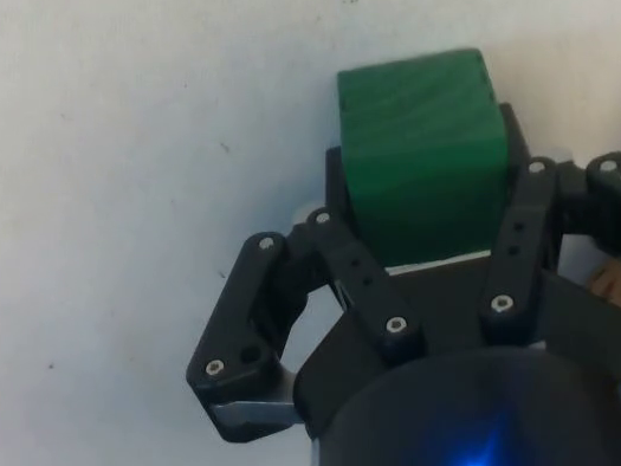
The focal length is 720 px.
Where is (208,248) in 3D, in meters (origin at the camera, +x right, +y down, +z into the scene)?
(-0.044, 0.007, 0.312)

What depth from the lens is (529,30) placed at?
0.241 meters

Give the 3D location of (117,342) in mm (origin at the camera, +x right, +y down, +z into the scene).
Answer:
(-95, 54, 356)

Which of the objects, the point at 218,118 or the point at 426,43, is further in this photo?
the point at 218,118

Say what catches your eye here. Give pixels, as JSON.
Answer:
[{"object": "green block", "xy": [418, 133]}]

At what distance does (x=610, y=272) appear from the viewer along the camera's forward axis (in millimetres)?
305

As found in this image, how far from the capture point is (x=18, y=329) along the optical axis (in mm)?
350

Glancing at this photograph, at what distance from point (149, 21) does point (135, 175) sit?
6.6 cm

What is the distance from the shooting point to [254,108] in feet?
0.863

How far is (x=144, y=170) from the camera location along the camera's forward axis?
28.3 centimetres

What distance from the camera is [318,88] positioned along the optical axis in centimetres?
25.7

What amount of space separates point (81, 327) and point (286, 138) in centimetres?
15.0

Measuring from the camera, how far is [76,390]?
0.384m

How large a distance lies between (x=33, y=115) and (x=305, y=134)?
3.89 inches

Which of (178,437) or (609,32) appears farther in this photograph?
(178,437)

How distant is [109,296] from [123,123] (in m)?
0.098

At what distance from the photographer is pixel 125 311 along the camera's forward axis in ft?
1.116

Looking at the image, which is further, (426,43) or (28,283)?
(28,283)
